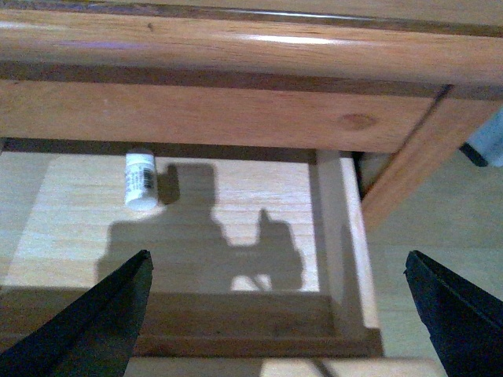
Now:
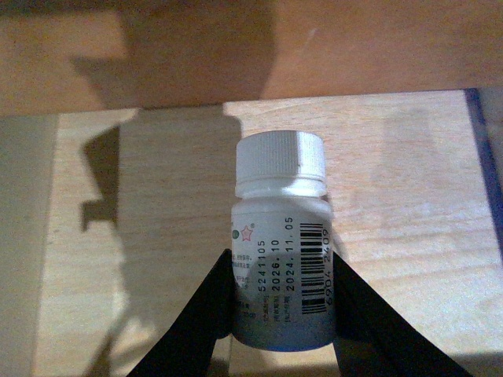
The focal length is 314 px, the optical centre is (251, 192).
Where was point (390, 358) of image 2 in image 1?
on the gripper
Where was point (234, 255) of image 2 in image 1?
on the gripper
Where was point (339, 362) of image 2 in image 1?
on the gripper
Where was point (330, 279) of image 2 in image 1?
on the gripper
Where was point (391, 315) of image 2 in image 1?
on the gripper
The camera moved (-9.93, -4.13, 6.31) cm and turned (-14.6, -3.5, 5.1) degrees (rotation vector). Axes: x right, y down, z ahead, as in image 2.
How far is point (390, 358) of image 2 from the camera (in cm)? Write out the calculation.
Match in image 1: it moves with the camera, so can't triangulate
Depth by eye ≈ 6.1 cm
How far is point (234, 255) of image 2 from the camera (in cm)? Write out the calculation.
Match in image 1: it moves with the camera, so can't triangulate
Depth by eye ≈ 8.8 cm
